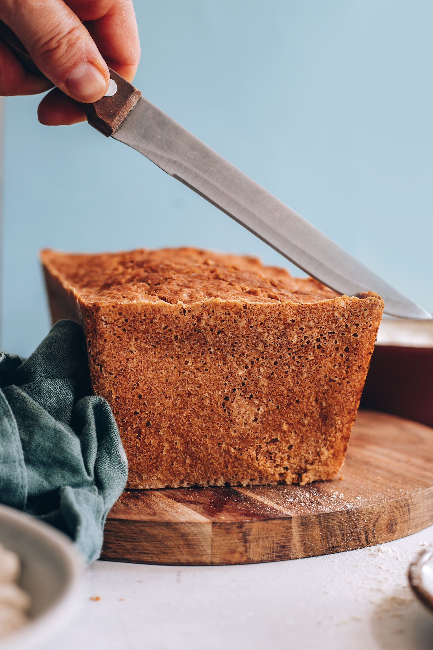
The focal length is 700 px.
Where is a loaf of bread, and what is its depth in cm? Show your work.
Location: (218, 362)
Endpoints: (49, 294), (353, 417)
Size in the image = sqrt((353 - 49)^2 + (417 - 294)^2) = 328 px
Actual size: about 13.0 cm
Distance = focal length * actual size / size in the image = 700 * 13.0 / 328 = 27.7 cm
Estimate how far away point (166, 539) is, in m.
0.251
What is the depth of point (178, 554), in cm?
25.1
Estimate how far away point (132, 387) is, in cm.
27.2
